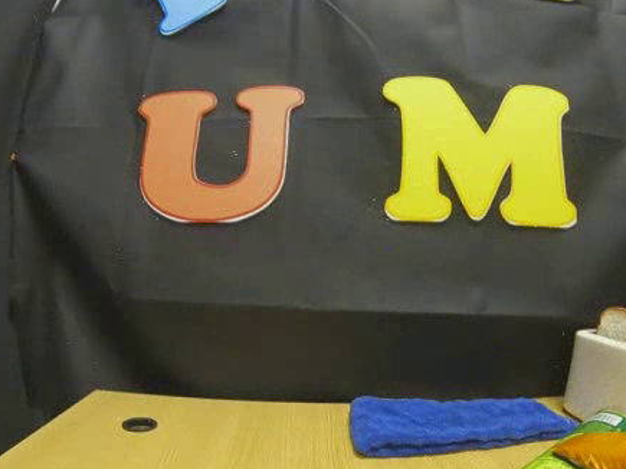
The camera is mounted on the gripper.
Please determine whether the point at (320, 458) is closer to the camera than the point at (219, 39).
yes
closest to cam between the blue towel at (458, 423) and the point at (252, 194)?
blue towel at (458, 423)
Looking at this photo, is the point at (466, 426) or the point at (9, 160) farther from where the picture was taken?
point at (9, 160)
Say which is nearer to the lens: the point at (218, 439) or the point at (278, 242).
point at (218, 439)
